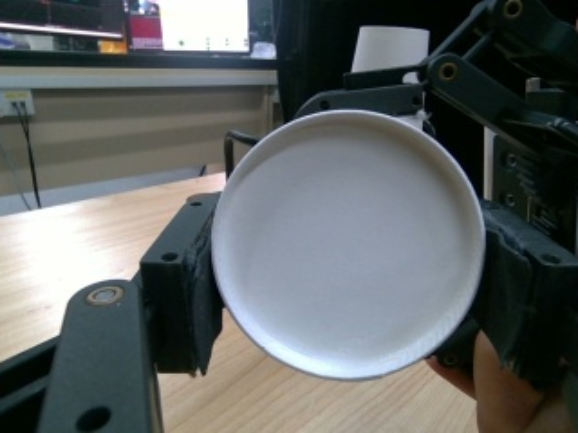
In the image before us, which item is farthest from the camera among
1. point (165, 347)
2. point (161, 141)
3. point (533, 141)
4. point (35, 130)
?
point (161, 141)

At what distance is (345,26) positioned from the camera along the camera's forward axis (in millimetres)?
1280

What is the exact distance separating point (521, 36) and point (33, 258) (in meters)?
0.39

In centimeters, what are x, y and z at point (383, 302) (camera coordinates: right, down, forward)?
(2.1, 1.9, 8.5)

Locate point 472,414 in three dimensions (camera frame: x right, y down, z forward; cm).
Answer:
(10.2, 11.0, 21.4)

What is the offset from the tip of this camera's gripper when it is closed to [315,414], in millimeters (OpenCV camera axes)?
(2, 100, 99)

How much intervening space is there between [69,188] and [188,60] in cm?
66.4

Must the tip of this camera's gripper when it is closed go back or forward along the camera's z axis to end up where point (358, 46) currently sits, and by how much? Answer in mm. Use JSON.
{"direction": "forward", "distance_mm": 197}

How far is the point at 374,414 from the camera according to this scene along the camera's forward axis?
21.3 cm

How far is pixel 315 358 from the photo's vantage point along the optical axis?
0.08 meters

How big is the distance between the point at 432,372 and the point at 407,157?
0.20m

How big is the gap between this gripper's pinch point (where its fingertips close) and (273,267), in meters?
0.03

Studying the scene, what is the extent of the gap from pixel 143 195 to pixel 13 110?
41.94 inches

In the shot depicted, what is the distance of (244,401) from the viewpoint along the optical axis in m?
0.22

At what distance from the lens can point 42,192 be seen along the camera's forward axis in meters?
1.40

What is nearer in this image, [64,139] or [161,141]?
[64,139]

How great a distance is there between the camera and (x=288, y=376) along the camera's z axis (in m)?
0.24

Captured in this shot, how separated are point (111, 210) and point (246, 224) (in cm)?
41.5

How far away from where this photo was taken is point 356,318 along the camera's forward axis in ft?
0.28

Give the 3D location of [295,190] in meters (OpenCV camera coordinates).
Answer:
(0.002, -0.006, 0.090)

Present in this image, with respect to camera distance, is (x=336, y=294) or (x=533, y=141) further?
(x=533, y=141)

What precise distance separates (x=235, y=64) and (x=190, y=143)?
1.679 feet

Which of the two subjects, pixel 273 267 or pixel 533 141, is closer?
pixel 273 267

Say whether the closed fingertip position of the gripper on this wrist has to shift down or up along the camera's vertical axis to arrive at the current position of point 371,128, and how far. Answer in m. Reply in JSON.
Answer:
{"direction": "up", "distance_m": 0.028}

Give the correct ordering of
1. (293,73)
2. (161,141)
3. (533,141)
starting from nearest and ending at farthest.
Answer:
1. (533,141)
2. (293,73)
3. (161,141)

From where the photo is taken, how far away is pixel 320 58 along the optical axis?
54.70 inches

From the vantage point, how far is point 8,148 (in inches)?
50.44
